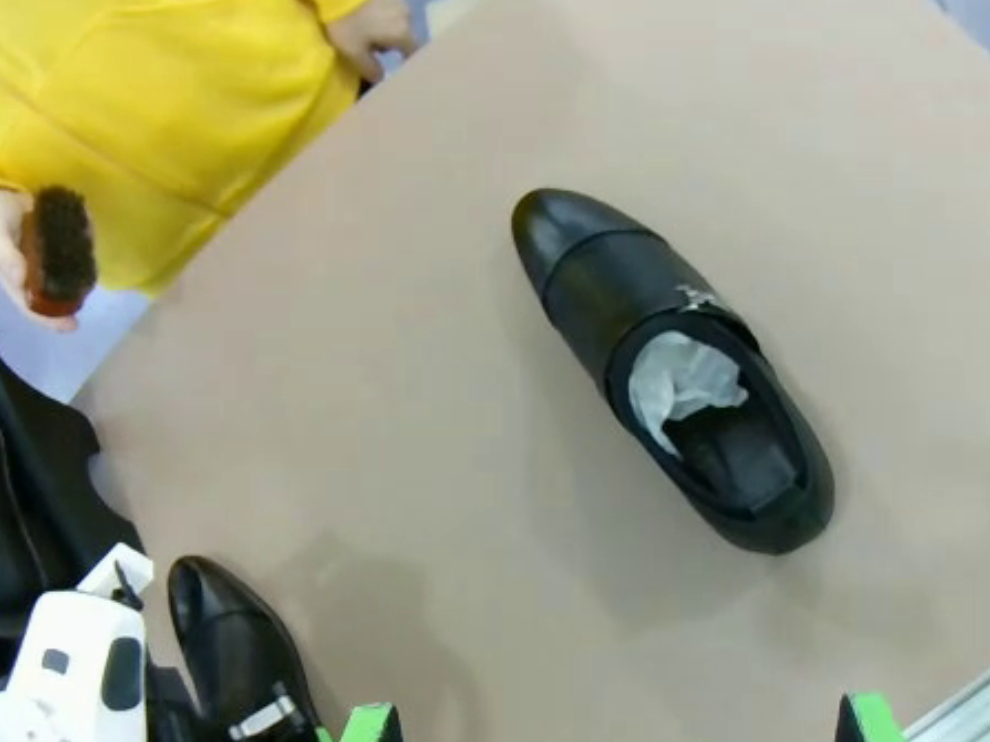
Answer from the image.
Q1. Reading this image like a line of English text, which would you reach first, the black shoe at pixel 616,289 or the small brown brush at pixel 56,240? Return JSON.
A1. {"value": "the small brown brush"}

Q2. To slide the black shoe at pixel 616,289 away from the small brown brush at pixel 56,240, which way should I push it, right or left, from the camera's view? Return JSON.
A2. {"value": "right"}

